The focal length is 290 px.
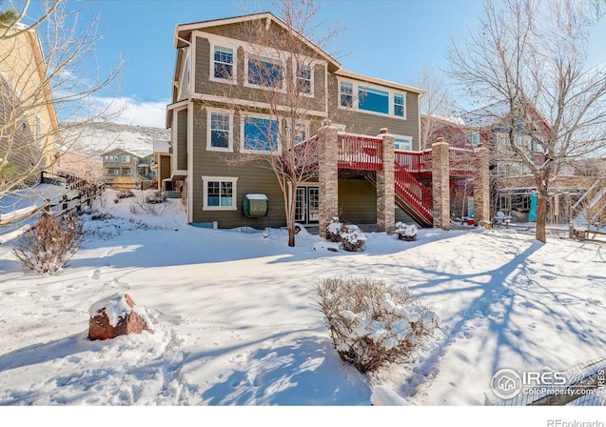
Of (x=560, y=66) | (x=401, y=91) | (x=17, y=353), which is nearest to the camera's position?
(x=17, y=353)

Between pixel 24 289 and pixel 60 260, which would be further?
pixel 60 260

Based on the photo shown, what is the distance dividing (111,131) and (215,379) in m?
4.51

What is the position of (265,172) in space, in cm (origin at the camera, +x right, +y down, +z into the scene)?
(-178, -195, 1388)

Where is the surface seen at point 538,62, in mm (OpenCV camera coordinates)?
(8028, -5133, 9803)

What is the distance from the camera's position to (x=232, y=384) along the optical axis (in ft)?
8.33

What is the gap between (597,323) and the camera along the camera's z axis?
176 inches

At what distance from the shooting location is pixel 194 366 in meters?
2.75

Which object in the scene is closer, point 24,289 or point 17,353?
point 17,353

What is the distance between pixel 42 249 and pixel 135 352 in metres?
4.41

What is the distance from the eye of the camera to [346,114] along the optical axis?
14447 mm

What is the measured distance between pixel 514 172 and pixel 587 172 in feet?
10.6

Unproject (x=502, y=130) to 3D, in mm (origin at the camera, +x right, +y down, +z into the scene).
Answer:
(8031, -3350, 11585)

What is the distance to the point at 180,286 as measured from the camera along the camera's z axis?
524 cm

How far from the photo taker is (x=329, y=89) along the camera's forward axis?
15276mm

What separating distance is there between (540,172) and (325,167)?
25.1 feet

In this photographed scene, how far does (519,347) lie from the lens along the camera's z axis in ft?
11.9

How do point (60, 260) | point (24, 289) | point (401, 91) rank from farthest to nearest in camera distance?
point (401, 91)
point (60, 260)
point (24, 289)

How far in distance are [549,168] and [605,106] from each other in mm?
2253

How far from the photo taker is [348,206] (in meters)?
15.4

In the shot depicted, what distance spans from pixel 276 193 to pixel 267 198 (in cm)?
57

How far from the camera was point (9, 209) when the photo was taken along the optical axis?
31.0ft

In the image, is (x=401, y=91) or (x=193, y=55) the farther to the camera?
(x=401, y=91)
